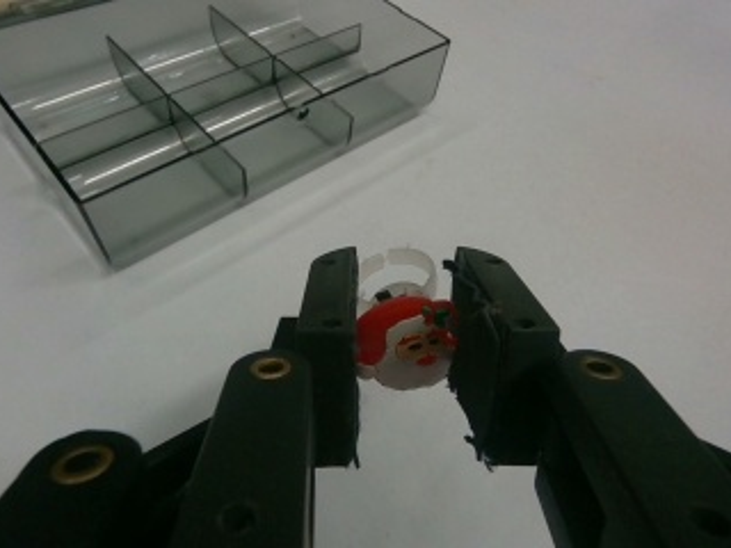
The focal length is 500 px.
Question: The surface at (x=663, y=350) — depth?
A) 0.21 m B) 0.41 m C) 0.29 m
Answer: A) 0.21 m

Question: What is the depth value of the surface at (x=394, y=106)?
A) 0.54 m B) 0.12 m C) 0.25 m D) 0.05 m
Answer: C) 0.25 m

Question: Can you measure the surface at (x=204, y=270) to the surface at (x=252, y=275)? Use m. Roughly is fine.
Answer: 0.02 m.

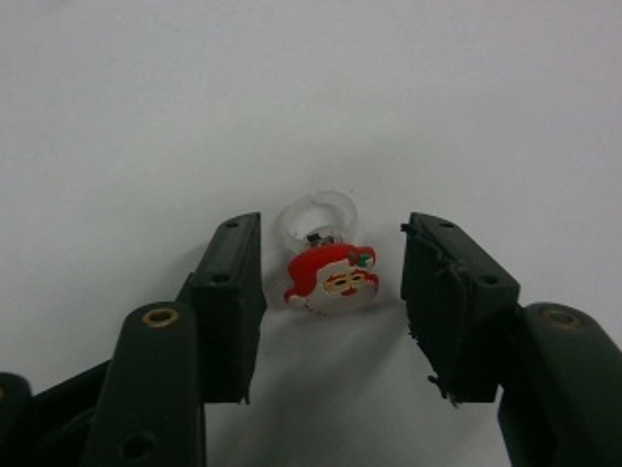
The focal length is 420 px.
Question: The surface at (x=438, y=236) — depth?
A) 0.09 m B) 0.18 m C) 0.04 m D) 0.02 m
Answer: A) 0.09 m

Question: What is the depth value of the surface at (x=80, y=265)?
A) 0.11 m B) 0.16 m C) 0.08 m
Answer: A) 0.11 m

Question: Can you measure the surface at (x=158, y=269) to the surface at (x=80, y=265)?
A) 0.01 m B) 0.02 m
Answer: B) 0.02 m

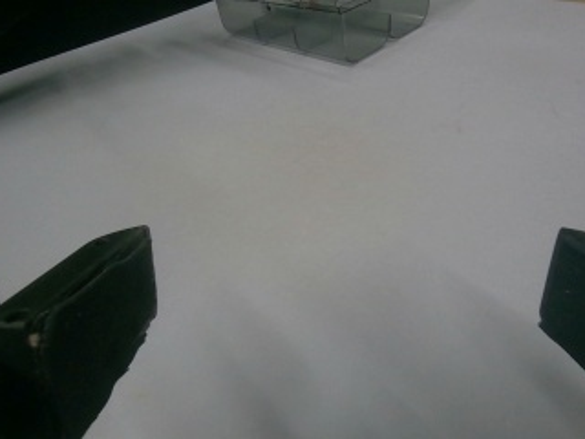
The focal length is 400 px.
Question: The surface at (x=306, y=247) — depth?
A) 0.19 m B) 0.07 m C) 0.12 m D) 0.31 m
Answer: A) 0.19 m

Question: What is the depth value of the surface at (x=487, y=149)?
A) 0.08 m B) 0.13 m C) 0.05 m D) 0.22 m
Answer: D) 0.22 m

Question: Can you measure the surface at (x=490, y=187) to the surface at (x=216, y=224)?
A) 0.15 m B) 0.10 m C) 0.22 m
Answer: A) 0.15 m

